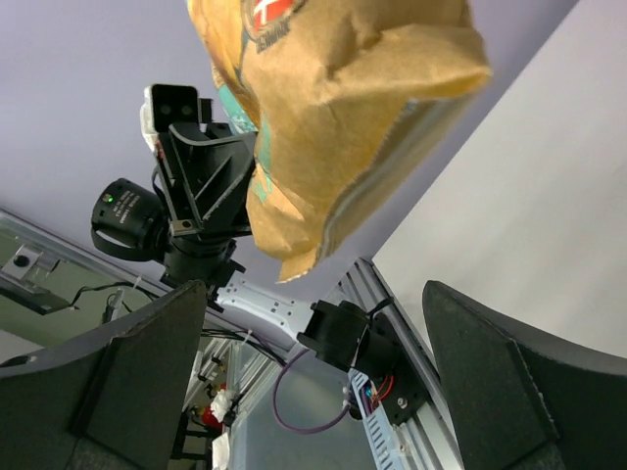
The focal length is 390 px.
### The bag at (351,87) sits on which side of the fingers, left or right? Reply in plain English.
Compared with the jaws, the bag at (351,87) is off to the right.

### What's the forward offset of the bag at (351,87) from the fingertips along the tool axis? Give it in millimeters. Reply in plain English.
For the fingertips to be even with the bag at (351,87), the arm must advance 16 mm.

